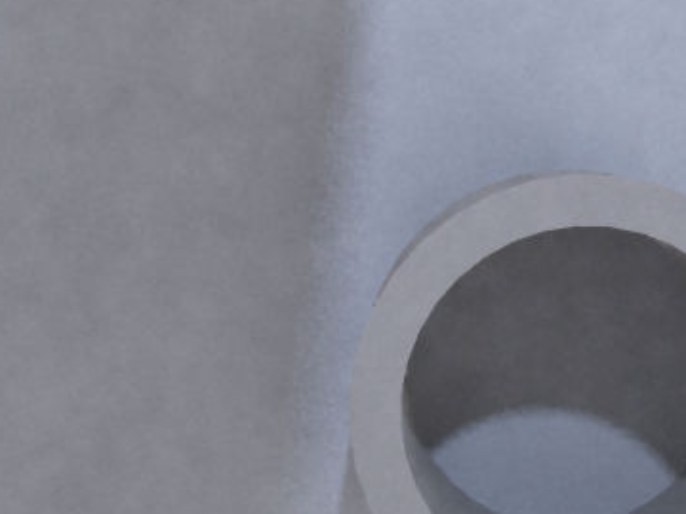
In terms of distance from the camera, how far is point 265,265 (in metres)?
0.313

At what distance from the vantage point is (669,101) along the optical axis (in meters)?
0.303

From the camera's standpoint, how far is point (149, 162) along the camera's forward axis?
31.3 centimetres

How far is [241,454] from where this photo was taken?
0.317m

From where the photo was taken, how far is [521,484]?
12.33 inches
